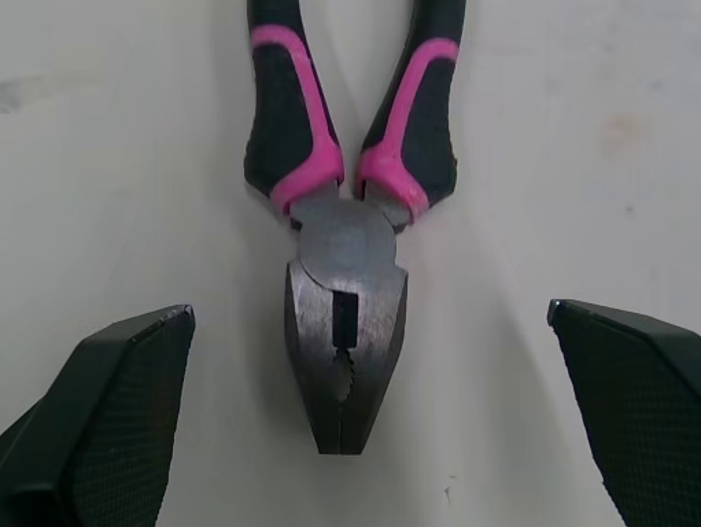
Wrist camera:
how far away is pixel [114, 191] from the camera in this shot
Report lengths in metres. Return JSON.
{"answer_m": 0.134}
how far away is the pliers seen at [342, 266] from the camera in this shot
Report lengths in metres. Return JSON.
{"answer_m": 0.116}
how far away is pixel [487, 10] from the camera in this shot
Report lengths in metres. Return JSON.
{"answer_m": 0.153}
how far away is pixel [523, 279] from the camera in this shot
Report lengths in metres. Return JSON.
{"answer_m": 0.134}
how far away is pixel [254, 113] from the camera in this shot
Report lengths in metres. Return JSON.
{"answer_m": 0.141}
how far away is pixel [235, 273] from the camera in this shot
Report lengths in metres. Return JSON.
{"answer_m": 0.130}
